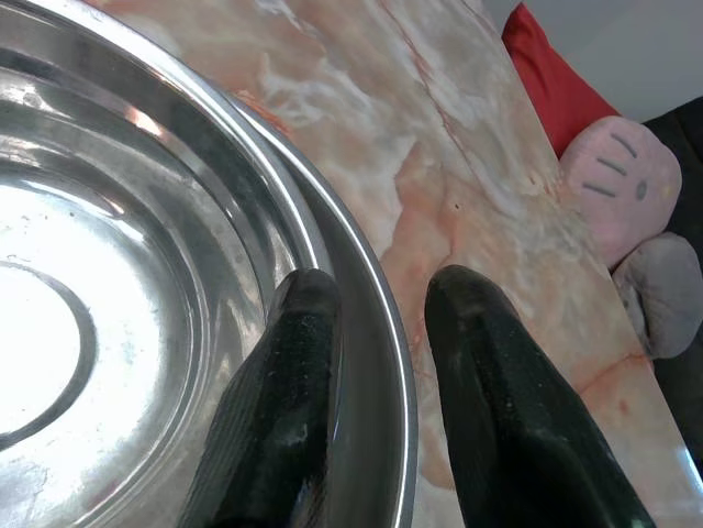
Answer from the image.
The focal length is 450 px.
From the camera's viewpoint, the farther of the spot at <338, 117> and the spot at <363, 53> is the spot at <363, 53>.
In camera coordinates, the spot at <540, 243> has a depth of 32.9cm.
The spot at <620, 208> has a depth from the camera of 86.8cm.
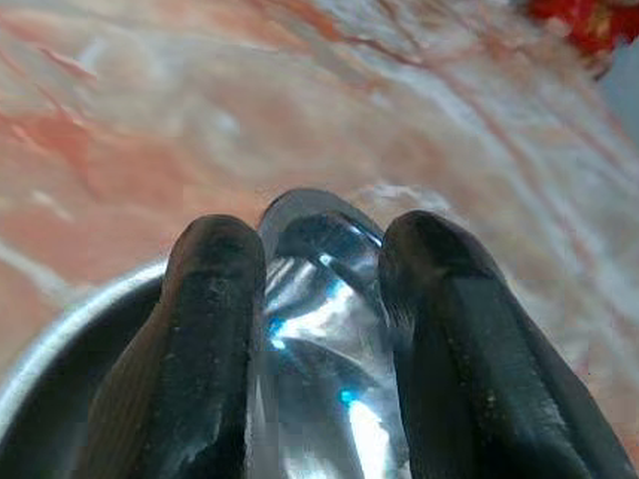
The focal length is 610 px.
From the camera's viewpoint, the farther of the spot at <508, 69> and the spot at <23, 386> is the spot at <508, 69>.
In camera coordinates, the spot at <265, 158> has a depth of 30.9cm.
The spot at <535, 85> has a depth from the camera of 63.8cm.
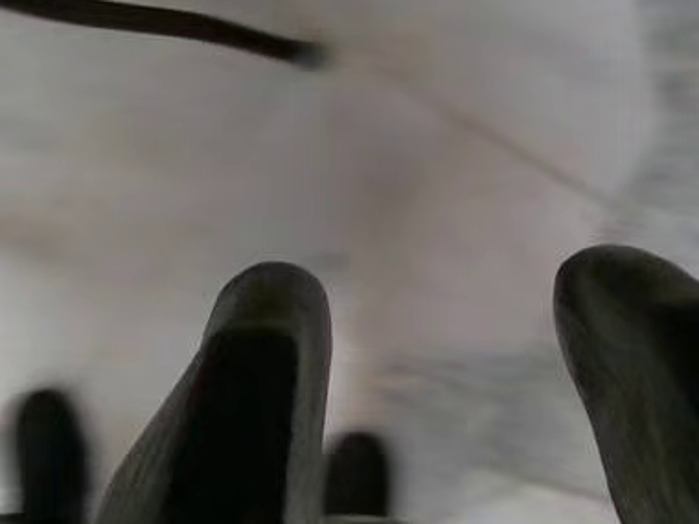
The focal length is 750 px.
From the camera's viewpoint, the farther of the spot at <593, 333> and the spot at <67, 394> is the spot at <67, 394>.
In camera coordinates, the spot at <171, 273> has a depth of 65.5cm.
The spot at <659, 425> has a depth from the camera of 7.2cm.
